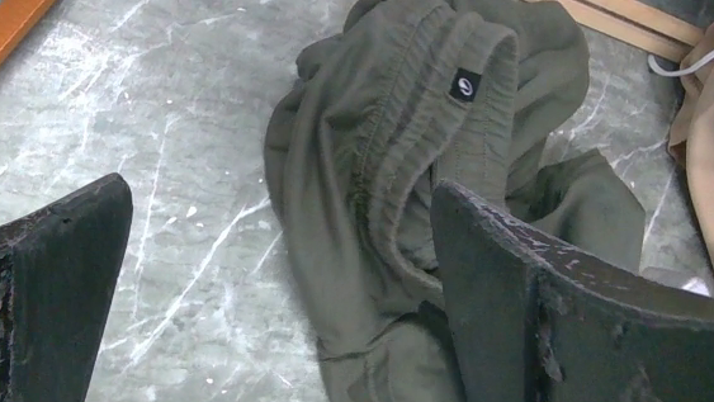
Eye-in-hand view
Input: Estimate how much forward motion is left before the fingertips draw level with the olive shorts at <425, 119>. Use centimetres. Format: JSON
Output: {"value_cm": 11.1}
Input: does the gripper's pointing line pass within 5 cm of the olive shorts at <425, 119>
Format: JSON
Output: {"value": false}
